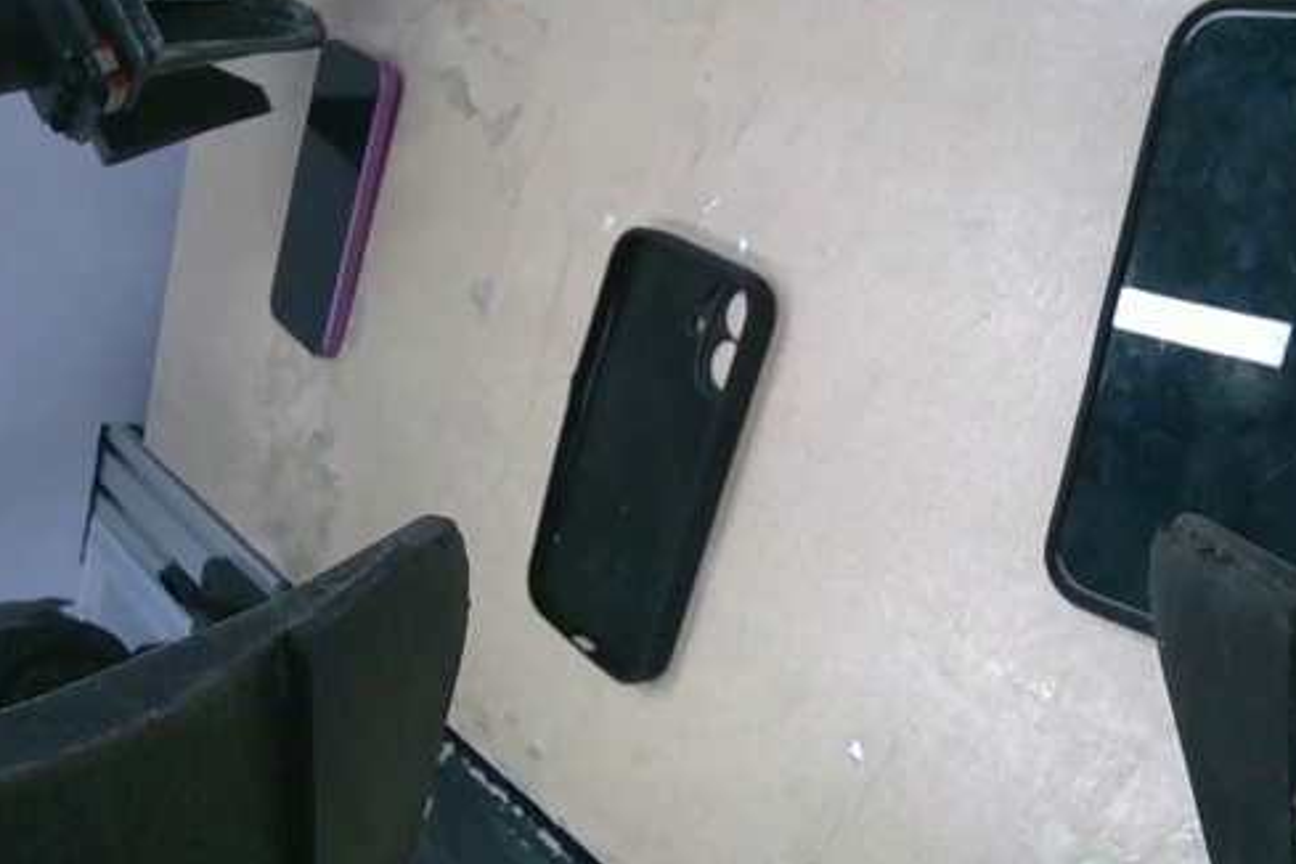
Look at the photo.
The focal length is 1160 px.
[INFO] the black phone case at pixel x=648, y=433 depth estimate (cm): 40.6
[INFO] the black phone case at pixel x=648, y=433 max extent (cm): 15.3
